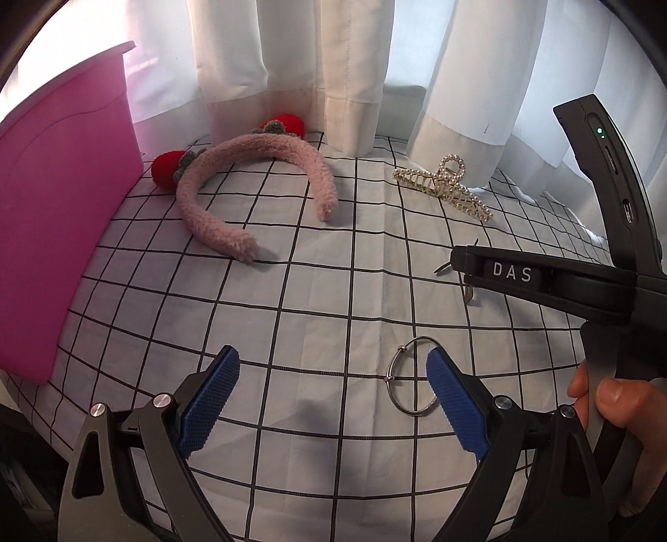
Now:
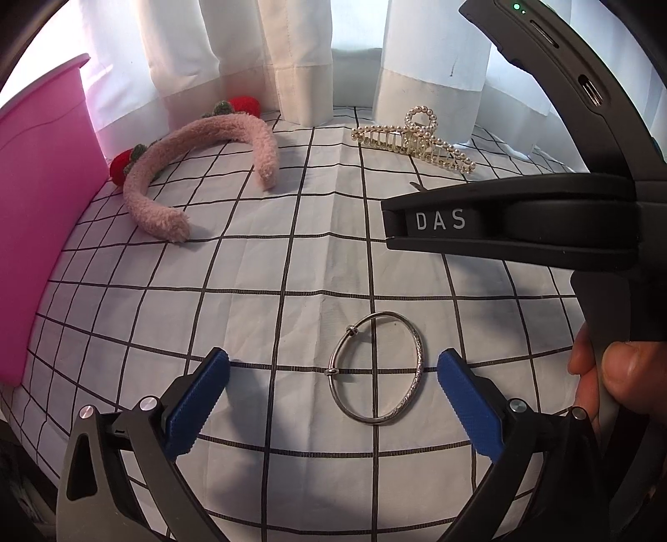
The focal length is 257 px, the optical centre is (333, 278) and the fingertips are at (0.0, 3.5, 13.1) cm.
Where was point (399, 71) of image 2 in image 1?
[440, 121]
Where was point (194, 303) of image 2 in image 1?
[272, 320]
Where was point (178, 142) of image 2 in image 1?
[227, 153]
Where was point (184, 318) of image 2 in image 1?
[263, 334]
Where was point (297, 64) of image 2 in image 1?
[351, 98]
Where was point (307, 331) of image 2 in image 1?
[370, 348]
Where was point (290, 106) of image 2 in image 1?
[337, 135]
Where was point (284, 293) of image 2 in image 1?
[351, 317]
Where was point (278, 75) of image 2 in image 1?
[329, 103]
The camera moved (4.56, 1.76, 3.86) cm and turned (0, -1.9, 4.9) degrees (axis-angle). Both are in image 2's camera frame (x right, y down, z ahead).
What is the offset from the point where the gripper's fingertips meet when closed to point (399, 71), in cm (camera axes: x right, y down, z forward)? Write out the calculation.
Match in image 1: (440, 121)
Lens distortion: too large to triangulate
Depth by eye ≈ 17.9 cm
Right of the camera ≈ 6.3 cm
Down from the camera ≈ -19.7 cm
From the fingertips = (right, down, depth) - fingertips = (6.3, -19.7, 17.9) - (0.0, 3.5, 13.1) = (6.3, -23.2, 4.8) cm
Would the fingertips close on that exact spot? no
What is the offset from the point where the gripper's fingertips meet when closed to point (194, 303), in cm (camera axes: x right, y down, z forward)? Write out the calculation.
Match in image 1: (272, 320)
Lens distortion: too large to triangulate
Depth by eye ≈ 12.9 cm
Right of the camera ≈ -7.9 cm
Down from the camera ≈ 1.4 cm
From the fingertips = (right, down, depth) - fingertips = (-7.9, 1.4, 12.9) - (0.0, 3.5, 13.1) = (-7.9, -2.1, -0.2) cm
Would the fingertips close on that exact spot? no
